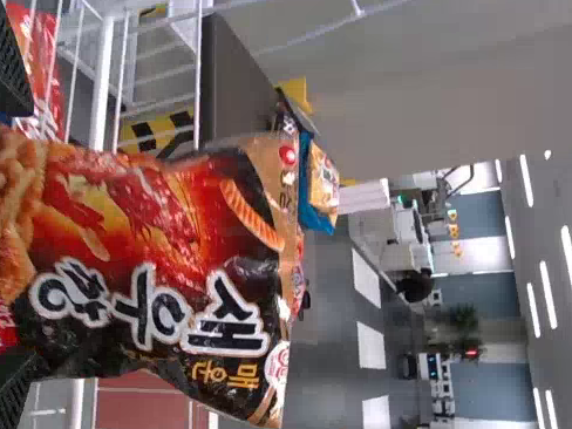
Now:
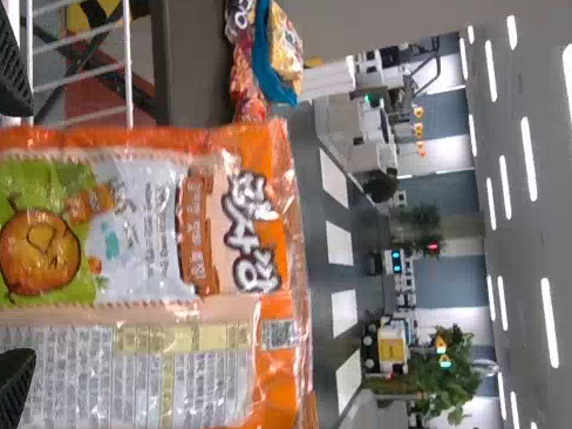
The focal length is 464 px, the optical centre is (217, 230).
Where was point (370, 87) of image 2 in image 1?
[403, 188]
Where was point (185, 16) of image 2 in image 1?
hidden
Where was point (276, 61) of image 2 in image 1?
[314, 198]
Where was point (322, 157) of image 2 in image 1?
[355, 257]
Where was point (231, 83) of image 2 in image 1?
hidden
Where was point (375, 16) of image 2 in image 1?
[410, 147]
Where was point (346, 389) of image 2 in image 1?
out of view
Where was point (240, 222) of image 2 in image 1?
out of view
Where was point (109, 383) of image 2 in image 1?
out of view
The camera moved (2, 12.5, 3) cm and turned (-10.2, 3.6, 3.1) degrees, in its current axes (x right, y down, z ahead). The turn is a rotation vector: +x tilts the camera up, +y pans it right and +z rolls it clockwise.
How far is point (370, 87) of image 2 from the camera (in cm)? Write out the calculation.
In image 1: (403, 188)
Lens distortion: small
Corrected for the turn = (403, 188) rotated by (10.2, -3.6, -3.1) degrees = (371, 95)
Shift in y = 95 - 87 = 8 px, too small to triangulate
Estimated depth ≈ 750.6 cm
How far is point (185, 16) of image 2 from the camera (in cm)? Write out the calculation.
In image 1: hidden, so can't triangulate
Estimated depth ≈ 97.8 cm
